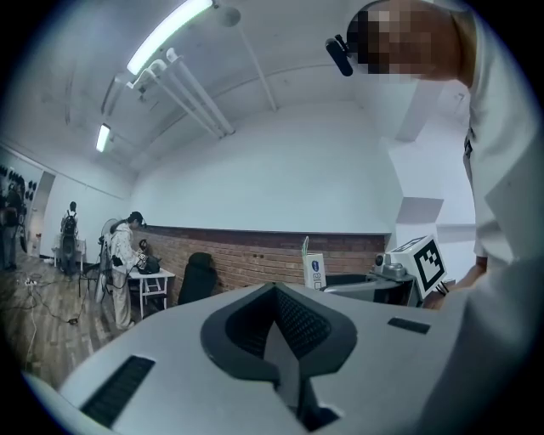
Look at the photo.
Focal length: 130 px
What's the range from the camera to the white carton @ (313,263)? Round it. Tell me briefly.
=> That's 6 inches.
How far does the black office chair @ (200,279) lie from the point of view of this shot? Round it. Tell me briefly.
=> Close to 48 inches.
